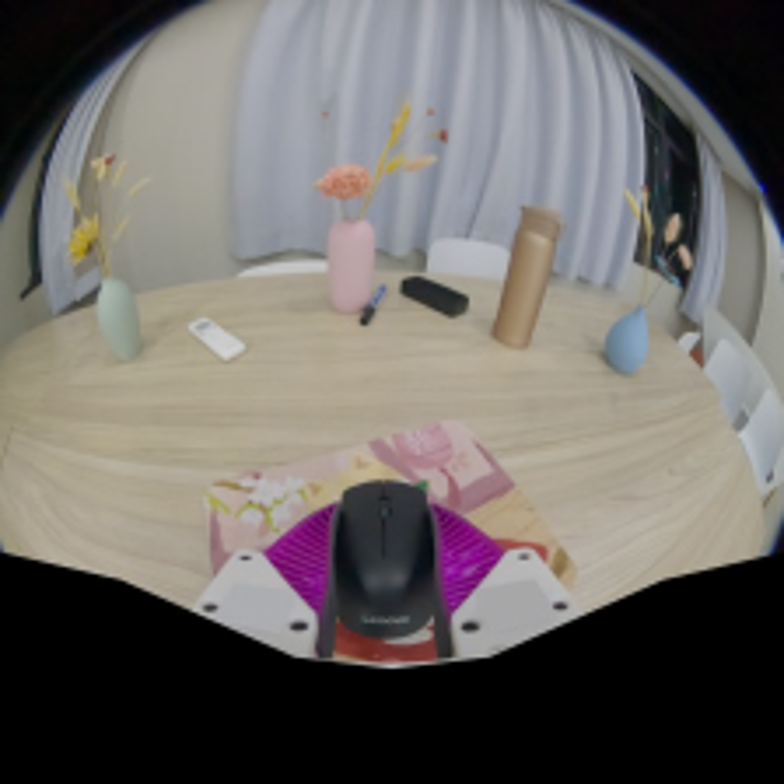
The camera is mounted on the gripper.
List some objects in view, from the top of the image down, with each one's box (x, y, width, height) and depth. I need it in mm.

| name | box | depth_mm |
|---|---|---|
| pink flower | [315, 164, 56, 36] | 309 |
| brown bottle | [494, 206, 70, 144] | 337 |
| pink vase | [329, 220, 45, 95] | 392 |
| white chair | [427, 238, 84, 42] | 972 |
| black case | [399, 276, 70, 42] | 490 |
| blue vase | [606, 308, 42, 66] | 382 |
| white remote control | [189, 318, 56, 42] | 391 |
| pink floral mouse pad | [203, 420, 375, 242] | 267 |

